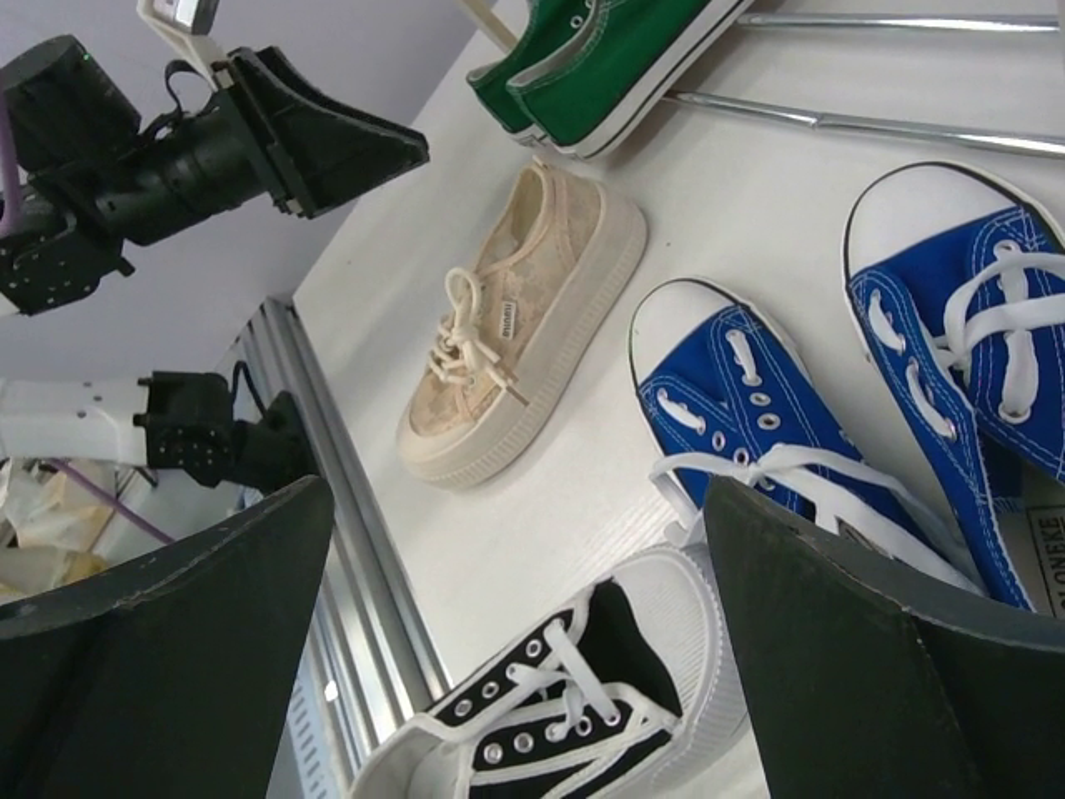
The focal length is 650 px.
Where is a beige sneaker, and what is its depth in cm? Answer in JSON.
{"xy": [559, 257], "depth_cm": 42.2}
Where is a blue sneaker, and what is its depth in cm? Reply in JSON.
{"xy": [952, 257], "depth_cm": 27.7}
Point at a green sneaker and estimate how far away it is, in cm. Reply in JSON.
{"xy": [586, 95], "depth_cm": 44.4}
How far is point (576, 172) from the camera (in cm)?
53.2
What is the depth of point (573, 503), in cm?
42.1
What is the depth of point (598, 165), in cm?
51.7
